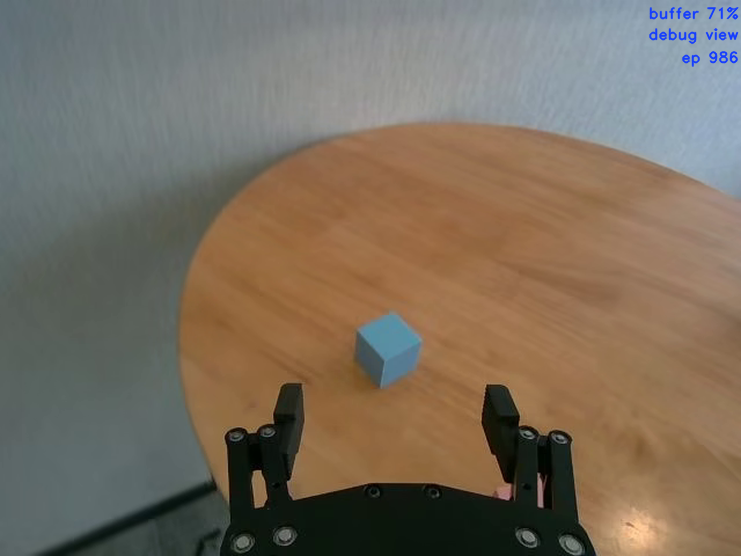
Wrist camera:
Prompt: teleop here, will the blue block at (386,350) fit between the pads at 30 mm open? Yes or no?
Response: No

